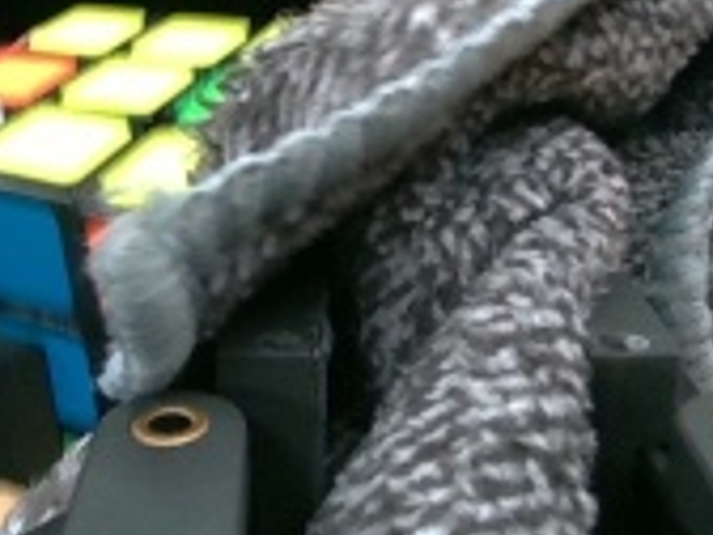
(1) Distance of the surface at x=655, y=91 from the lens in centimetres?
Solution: roughly 8.8 cm
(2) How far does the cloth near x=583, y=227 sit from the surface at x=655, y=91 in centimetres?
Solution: roughly 1.7 cm
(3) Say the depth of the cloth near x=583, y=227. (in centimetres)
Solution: roughly 8.2 cm
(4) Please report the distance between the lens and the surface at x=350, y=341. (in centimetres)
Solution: roughly 8.4 cm
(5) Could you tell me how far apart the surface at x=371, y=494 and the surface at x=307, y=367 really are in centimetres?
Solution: roughly 1.2 cm
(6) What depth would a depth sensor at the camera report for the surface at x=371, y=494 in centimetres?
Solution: roughly 6.8 cm
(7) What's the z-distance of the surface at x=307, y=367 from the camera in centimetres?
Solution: roughly 7.5 cm
